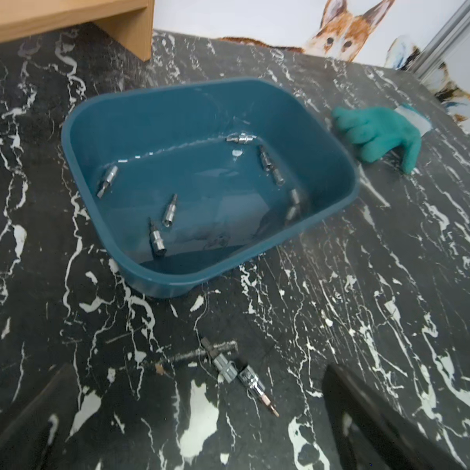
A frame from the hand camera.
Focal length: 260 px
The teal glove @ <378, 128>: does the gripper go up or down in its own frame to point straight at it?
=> up
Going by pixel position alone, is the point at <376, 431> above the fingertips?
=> no
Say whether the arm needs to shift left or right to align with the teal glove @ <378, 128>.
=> right
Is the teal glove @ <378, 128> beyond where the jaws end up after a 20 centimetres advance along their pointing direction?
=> yes
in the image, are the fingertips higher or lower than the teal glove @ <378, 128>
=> lower
